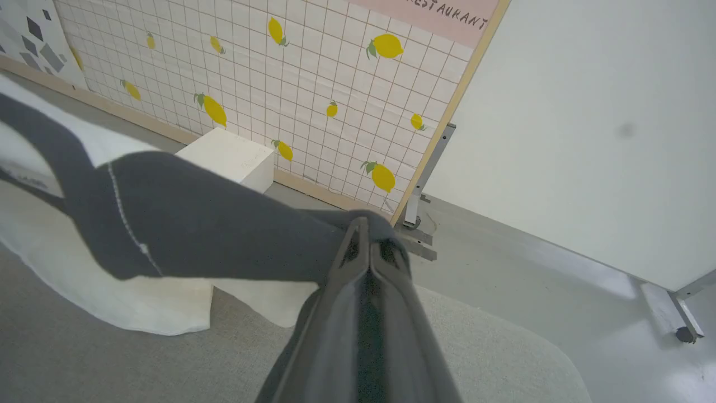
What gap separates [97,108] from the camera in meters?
1.072

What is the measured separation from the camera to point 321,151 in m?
0.881

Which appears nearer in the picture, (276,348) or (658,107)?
(276,348)

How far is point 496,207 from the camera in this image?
1.021m

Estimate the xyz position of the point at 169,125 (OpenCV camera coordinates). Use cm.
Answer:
(-69.5, -27.5, 100.5)

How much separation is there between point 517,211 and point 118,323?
3.644 ft

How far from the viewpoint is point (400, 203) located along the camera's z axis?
2.996 ft

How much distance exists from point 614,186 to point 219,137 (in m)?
1.282

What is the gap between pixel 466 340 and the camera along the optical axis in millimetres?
391

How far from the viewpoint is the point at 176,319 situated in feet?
0.990

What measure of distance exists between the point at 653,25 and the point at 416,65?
55.0 cm

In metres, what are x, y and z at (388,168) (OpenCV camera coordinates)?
(0.093, -0.096, 0.844)

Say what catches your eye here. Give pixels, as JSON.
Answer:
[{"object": "white hem", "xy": [140, 302]}]

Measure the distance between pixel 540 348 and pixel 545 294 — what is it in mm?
687

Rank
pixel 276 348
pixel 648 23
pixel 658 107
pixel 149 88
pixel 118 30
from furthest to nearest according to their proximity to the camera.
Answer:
1. pixel 149 88
2. pixel 118 30
3. pixel 658 107
4. pixel 648 23
5. pixel 276 348

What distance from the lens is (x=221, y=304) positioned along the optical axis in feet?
1.099

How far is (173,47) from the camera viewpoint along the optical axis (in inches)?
31.48

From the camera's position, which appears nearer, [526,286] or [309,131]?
[309,131]
